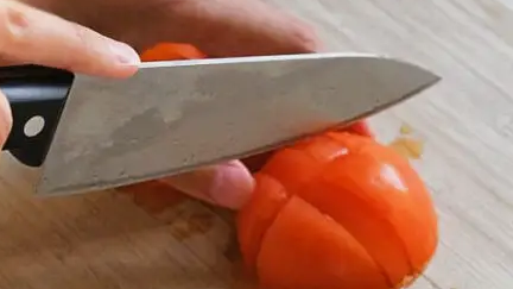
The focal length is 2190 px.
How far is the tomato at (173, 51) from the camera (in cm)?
89.7
